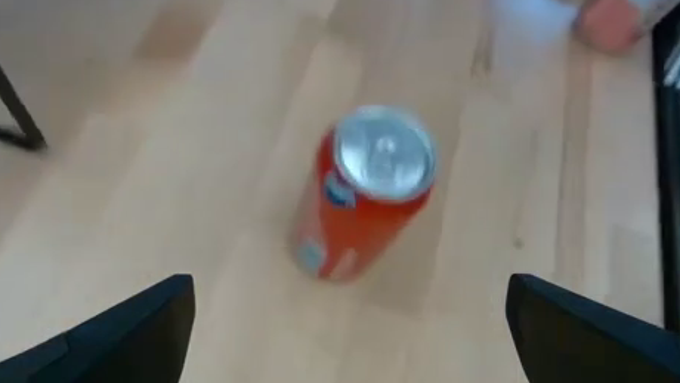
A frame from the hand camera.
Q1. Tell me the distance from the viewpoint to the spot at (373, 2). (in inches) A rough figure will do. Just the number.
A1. 19

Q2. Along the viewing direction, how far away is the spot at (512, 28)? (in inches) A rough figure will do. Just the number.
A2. 20

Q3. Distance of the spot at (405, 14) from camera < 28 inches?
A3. Yes.

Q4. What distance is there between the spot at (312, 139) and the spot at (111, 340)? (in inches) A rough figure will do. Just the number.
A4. 13

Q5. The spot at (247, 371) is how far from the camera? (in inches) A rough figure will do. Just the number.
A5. 12

